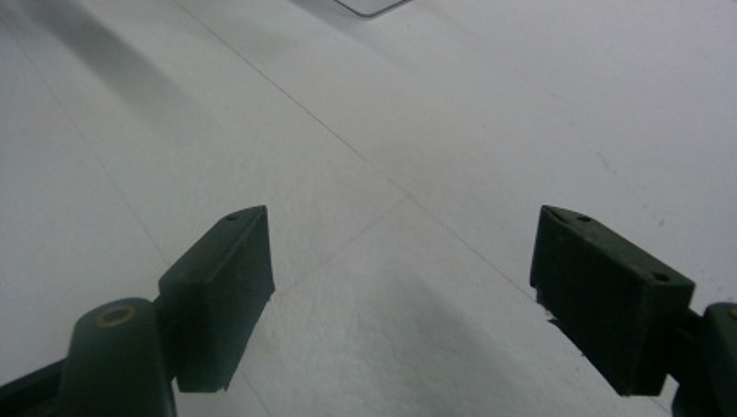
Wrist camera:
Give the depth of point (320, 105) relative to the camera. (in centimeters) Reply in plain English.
In camera coordinates, point (320, 105) has a depth of 19.8 centimetres.
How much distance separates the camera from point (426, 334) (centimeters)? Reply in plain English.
In this image, the depth of point (426, 334) is roughly 13.3 centimetres.
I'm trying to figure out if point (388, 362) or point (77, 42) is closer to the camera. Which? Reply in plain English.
Of the two, point (388, 362) and point (77, 42), the one nearest the camera is point (388, 362).
